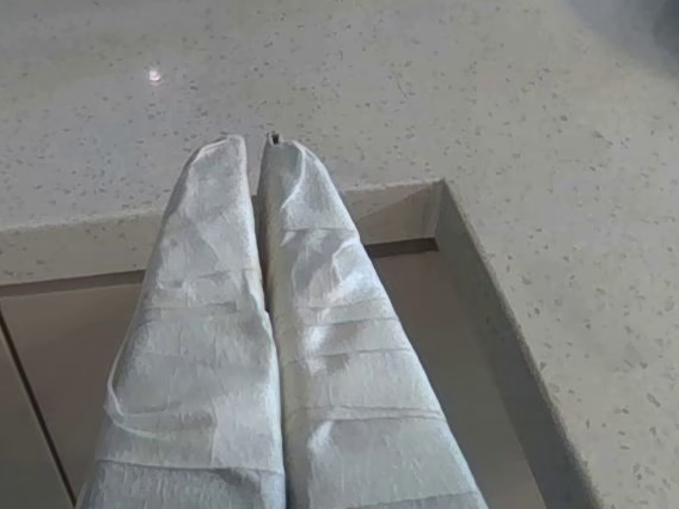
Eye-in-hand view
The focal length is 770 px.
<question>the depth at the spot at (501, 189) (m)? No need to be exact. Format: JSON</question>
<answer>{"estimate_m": 0.35}</answer>
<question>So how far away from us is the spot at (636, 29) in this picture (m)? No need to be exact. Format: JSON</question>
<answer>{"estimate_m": 0.42}</answer>
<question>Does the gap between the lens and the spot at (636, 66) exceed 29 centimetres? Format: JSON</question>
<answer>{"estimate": true}</answer>
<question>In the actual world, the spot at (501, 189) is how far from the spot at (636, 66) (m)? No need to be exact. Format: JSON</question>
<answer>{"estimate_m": 0.11}</answer>
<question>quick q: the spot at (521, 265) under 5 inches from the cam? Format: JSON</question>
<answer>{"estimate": false}</answer>
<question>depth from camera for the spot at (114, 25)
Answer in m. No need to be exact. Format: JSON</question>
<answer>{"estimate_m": 0.42}</answer>
